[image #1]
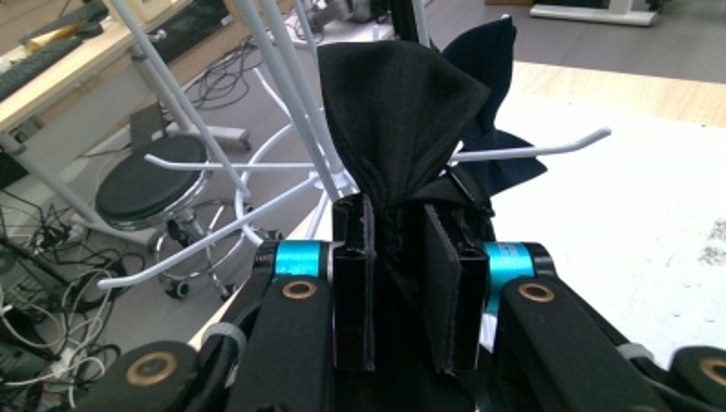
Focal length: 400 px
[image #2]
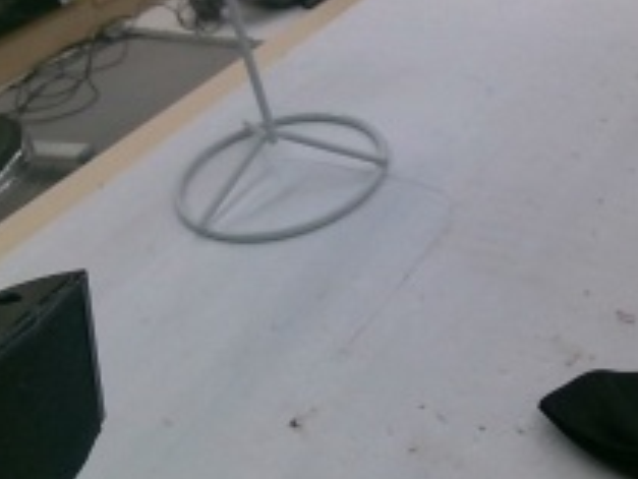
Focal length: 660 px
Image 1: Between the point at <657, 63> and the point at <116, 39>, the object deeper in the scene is the point at <657, 63>.
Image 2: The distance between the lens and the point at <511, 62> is 0.48 meters.
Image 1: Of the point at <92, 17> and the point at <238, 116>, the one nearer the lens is the point at <92, 17>.
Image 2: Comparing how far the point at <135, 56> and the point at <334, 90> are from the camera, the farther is the point at <135, 56>.
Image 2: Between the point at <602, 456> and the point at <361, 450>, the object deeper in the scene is the point at <361, 450>.
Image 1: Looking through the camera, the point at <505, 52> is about 0.16 meters away.
